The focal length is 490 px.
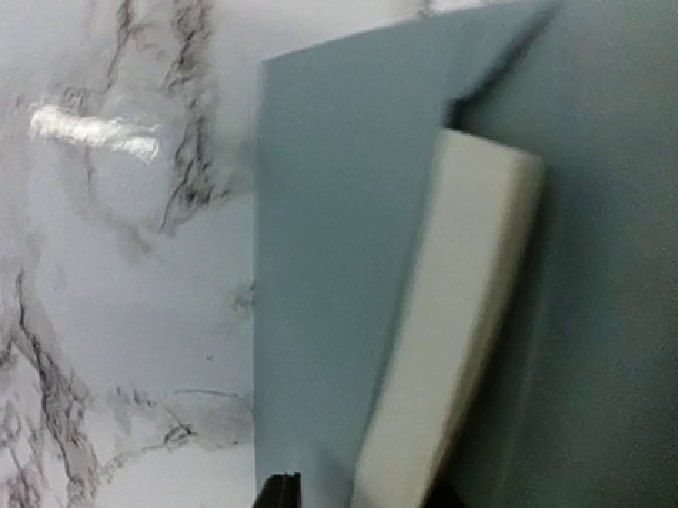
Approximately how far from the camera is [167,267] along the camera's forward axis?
15.0 cm

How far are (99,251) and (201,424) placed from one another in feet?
0.238

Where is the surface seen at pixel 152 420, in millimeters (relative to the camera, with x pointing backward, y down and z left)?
(-162, 60, 67)

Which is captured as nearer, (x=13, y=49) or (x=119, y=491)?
(x=13, y=49)

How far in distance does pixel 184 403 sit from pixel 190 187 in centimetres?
7.6

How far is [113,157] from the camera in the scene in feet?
0.448

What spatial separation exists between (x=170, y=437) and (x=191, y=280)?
62 mm

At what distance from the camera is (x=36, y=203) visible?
133 mm

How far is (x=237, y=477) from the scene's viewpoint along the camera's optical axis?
179mm

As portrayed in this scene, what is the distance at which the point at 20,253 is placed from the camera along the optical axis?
0.135m

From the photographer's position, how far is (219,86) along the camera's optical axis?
0.140 m

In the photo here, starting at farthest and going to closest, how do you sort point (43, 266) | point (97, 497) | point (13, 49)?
point (97, 497)
point (43, 266)
point (13, 49)

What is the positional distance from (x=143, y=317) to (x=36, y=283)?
38mm

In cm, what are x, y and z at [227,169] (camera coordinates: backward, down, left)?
(-14.7, -2.6, 3.4)

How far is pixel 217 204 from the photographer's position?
150 millimetres

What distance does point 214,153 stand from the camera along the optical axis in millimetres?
145

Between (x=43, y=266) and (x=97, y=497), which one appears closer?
(x=43, y=266)
